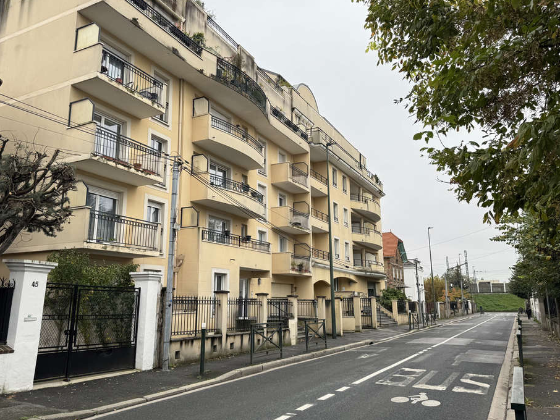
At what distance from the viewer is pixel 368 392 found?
930cm

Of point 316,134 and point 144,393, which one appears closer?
point 144,393

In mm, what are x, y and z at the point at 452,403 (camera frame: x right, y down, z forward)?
(3238, 3637, 8330)

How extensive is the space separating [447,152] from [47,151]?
574 inches

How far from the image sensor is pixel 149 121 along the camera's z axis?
18.9 meters

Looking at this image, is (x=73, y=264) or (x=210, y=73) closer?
(x=73, y=264)

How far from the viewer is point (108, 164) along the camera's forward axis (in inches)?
601

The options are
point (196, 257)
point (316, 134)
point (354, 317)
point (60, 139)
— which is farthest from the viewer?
point (316, 134)

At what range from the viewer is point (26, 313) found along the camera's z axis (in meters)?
9.12

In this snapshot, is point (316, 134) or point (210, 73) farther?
point (316, 134)

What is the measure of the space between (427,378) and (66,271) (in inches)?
401

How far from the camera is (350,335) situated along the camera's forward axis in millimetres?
25380

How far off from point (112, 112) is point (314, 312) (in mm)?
14591

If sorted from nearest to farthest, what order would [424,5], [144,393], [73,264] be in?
[424,5]
[144,393]
[73,264]

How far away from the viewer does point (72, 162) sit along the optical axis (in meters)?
15.0

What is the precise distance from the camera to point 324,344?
19150 millimetres

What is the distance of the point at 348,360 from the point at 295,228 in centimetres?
1449

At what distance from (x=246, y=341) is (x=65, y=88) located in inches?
455

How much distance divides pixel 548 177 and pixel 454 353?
13381 millimetres

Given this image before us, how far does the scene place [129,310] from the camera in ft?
39.8

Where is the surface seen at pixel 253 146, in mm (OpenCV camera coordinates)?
(-1503, -3549, 24113)

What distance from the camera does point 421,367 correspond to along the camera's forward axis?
1278 cm

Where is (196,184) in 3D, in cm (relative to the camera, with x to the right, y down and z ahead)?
(-397, -119, 2066)
